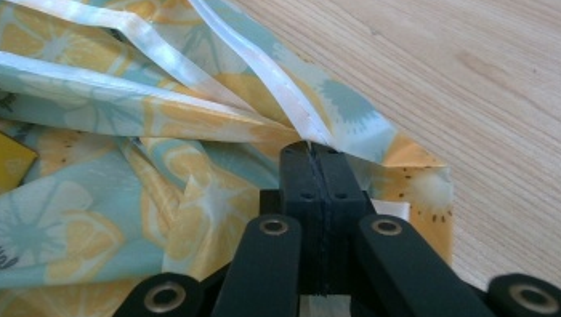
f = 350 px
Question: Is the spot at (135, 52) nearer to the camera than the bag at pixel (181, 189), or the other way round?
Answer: The bag at pixel (181, 189).

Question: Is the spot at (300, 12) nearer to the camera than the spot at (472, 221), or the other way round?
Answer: The spot at (472, 221).

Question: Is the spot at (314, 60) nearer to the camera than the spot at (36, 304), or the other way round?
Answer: The spot at (36, 304).

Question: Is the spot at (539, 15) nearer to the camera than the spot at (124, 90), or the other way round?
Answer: The spot at (124, 90).

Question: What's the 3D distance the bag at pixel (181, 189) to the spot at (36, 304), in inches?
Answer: 1.8 inches.

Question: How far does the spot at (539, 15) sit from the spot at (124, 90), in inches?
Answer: 6.6 inches.

